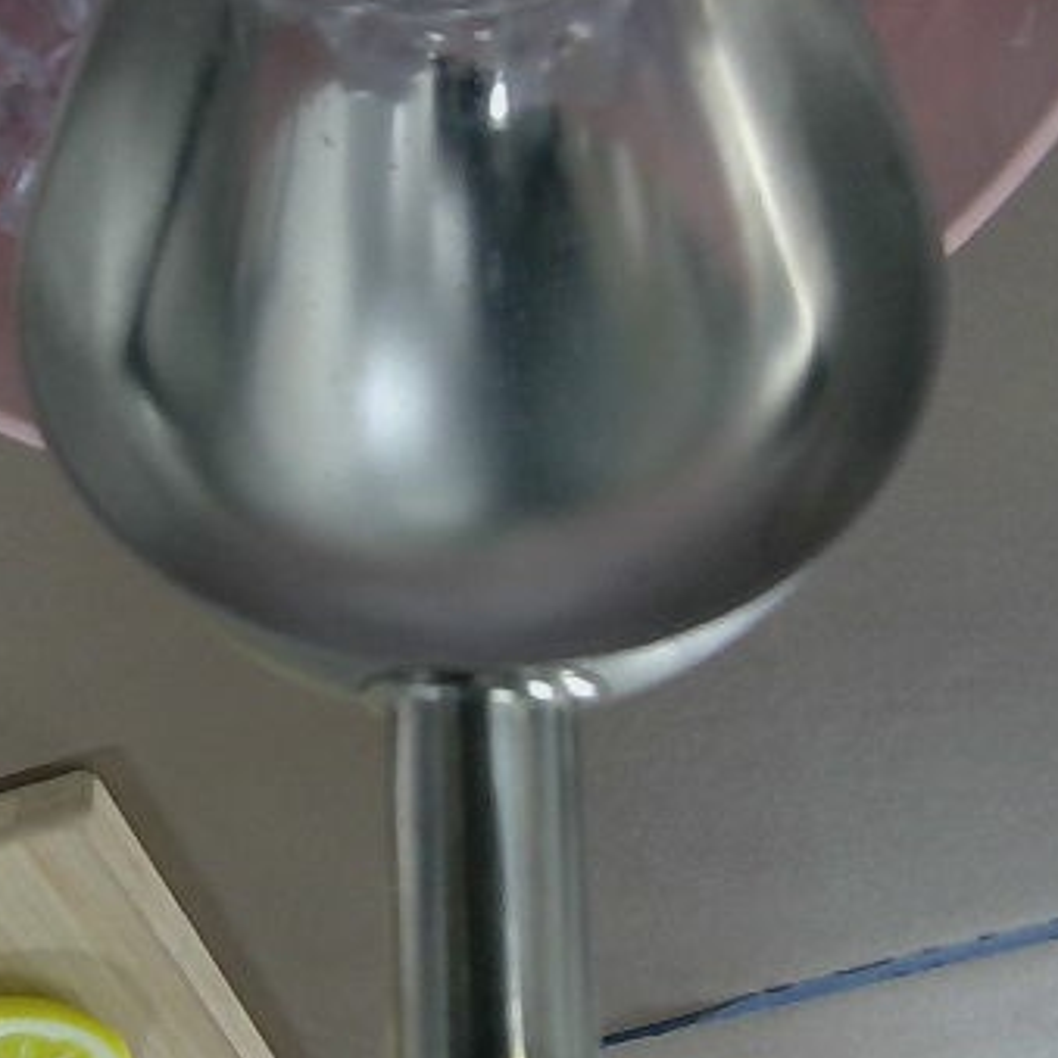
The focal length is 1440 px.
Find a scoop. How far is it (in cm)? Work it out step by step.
Position in the image: (479, 304)
Endpoints: (48, 440), (903, 440)
Apparent size = 903 - 48 = 855 px
True size ≈ 7.2 cm
Depth = focal length × true size / apparent size = 1440 × 7.2 / 855 = 12.1 cm
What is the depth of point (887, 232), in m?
0.123
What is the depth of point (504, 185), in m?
0.113
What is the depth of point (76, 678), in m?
0.366
